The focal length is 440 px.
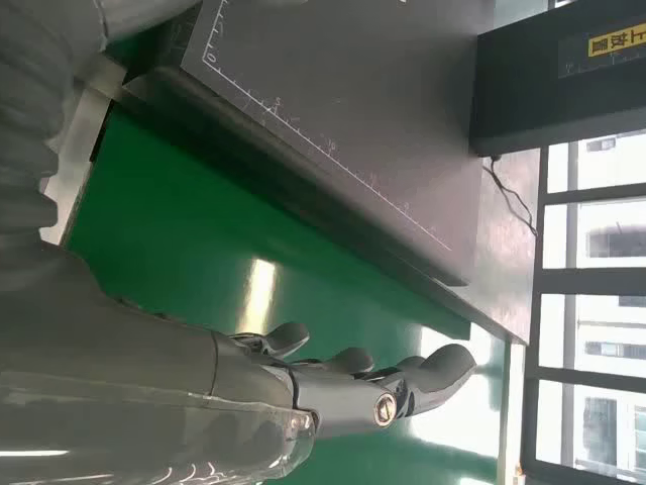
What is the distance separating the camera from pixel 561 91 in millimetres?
408

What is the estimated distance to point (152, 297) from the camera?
0.291 metres

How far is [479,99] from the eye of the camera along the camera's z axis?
18.35 inches

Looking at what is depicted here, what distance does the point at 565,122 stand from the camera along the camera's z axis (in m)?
0.396

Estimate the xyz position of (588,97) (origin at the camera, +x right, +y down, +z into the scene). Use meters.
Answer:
(0.249, -0.136, 0.389)

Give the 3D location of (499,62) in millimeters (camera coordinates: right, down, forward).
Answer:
(195, -199, 467)

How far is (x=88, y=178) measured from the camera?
0.266 metres

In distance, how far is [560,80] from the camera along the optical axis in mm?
411

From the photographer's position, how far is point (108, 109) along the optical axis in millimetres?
275

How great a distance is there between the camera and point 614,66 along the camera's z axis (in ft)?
1.252

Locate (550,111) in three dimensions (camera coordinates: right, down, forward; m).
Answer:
(0.223, -0.128, 0.409)

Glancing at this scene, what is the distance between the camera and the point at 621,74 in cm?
37.5
